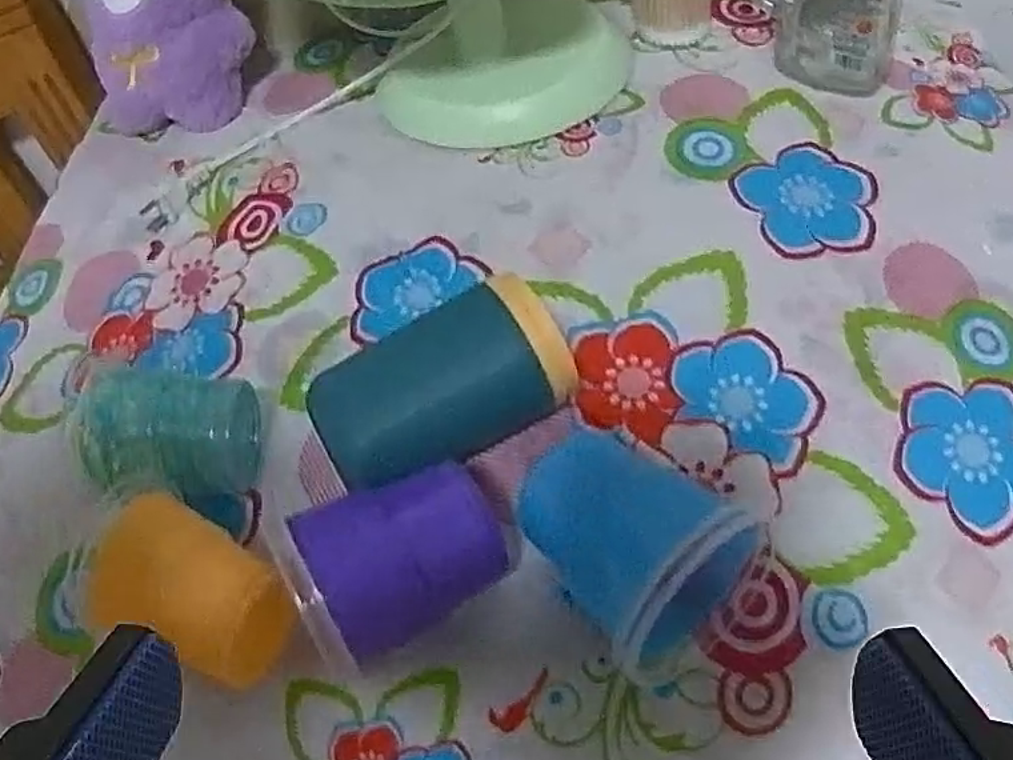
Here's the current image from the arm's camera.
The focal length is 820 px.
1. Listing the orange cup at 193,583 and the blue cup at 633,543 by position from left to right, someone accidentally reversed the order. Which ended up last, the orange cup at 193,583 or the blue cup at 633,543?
the orange cup
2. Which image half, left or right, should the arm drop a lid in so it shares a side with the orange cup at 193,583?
left
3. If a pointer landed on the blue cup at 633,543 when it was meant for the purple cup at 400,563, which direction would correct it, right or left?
left
